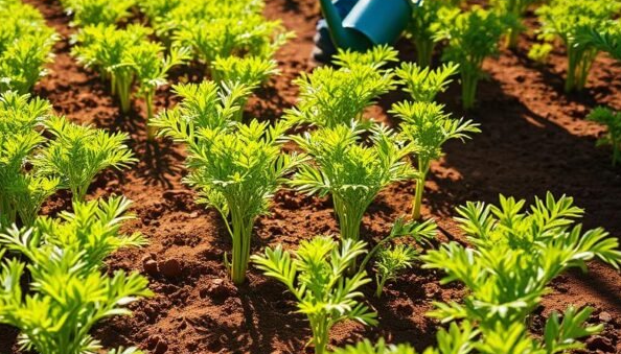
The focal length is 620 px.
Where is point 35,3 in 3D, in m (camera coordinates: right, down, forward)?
(-4.21, -2.65, 9.37)

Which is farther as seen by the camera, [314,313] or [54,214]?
[54,214]

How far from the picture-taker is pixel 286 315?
327cm

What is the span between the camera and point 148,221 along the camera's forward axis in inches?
158

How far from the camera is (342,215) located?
3457mm

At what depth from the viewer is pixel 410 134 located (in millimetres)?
3883

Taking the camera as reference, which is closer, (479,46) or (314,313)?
(314,313)

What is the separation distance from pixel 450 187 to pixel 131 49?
2.67 m

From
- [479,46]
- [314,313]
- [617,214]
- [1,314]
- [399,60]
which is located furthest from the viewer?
[399,60]

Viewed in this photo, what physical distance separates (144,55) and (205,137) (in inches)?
74.0

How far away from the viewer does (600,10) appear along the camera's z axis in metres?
5.84

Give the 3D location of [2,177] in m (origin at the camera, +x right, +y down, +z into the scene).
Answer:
(-1.68, 0.00, 3.26)

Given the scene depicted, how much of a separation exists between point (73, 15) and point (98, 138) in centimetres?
622

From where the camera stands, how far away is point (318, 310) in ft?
8.27

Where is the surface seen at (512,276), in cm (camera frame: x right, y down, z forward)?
(72, 36, 231)

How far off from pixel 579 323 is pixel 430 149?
1627mm

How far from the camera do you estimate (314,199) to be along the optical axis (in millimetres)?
4415

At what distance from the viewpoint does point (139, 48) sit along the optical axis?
488cm

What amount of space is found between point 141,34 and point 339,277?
3.60m

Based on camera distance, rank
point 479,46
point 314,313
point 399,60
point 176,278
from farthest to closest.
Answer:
point 399,60
point 479,46
point 176,278
point 314,313

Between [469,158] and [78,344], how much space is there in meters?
3.70

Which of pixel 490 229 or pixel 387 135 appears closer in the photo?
pixel 490 229

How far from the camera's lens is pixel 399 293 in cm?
347
